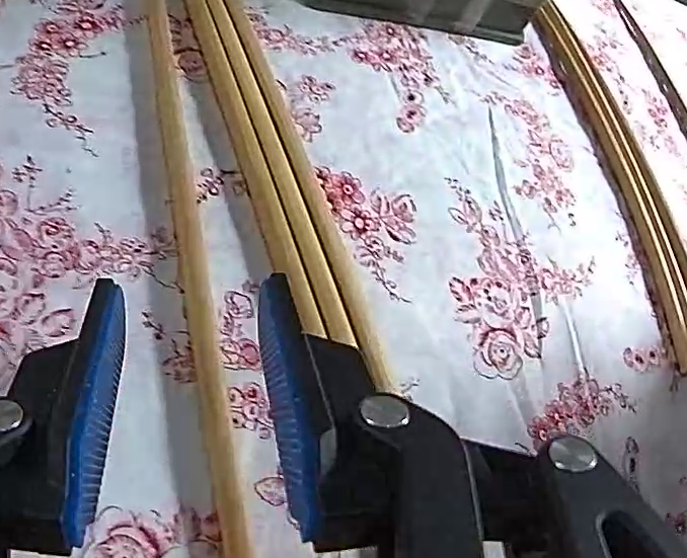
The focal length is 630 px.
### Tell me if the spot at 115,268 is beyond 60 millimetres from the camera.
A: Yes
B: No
A

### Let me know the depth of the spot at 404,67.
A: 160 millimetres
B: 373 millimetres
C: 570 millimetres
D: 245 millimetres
D

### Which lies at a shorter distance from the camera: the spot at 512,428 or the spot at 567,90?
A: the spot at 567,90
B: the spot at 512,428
B

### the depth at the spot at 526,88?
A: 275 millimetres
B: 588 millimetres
A

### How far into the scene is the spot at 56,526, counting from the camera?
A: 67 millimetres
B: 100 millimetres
A

